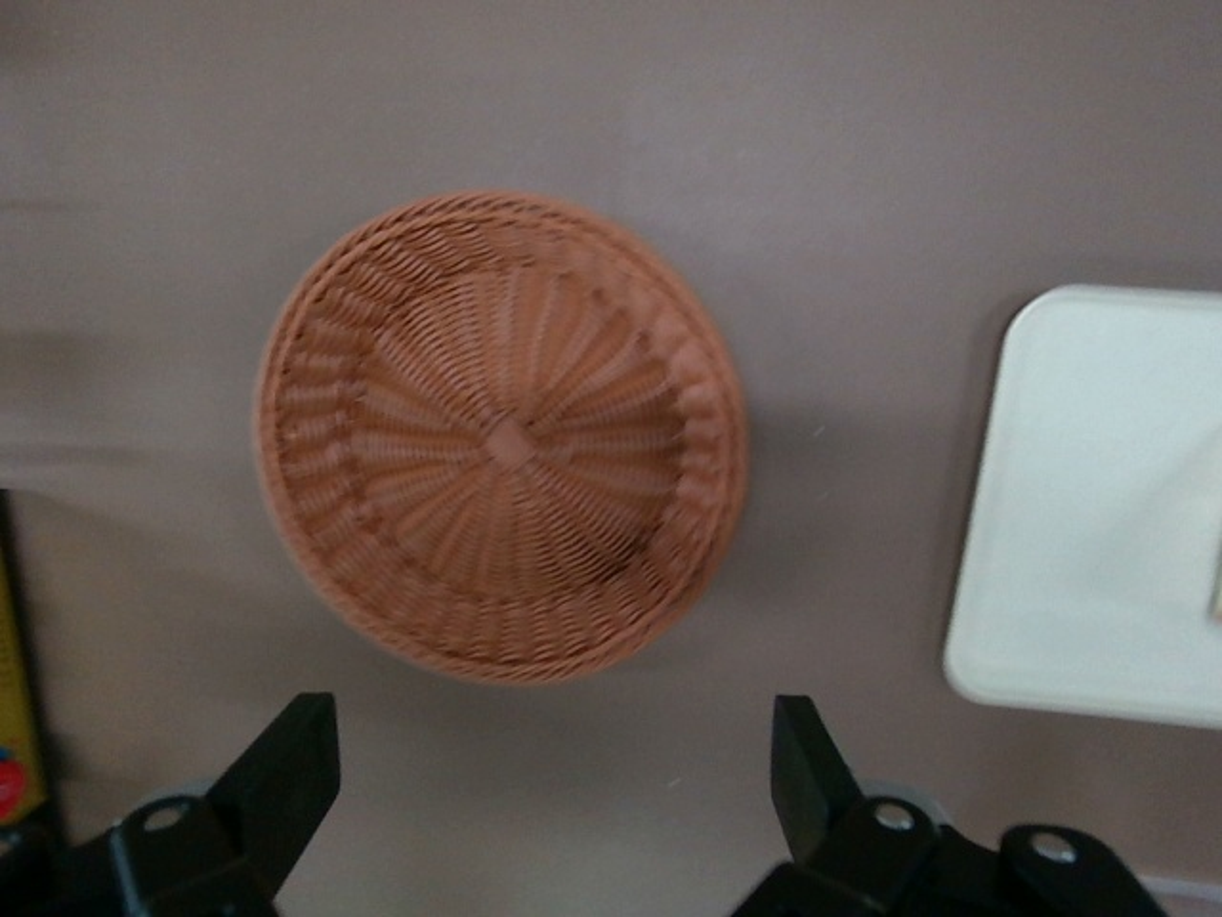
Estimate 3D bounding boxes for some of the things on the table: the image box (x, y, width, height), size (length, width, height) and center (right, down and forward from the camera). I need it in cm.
1. brown wicker basket: [258, 193, 489, 491]; [28.1, 27.9, 5.9]; [-6.4, -0.9, 45.7] cm

